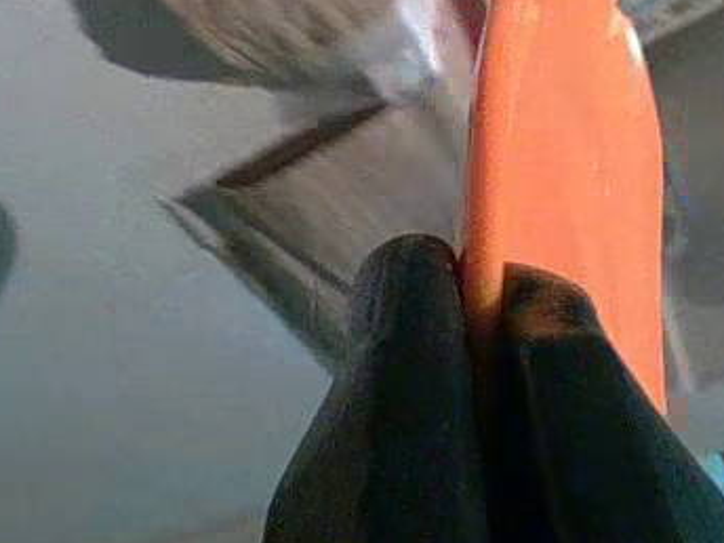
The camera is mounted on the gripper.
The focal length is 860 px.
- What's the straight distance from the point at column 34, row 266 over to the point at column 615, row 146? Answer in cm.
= 47.0
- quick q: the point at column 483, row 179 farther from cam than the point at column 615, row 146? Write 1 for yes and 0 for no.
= 0
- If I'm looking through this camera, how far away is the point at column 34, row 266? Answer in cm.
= 56.9
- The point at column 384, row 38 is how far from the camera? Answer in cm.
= 41.2
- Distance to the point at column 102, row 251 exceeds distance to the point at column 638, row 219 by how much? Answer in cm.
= 35.3
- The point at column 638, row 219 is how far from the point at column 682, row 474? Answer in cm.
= 14.9
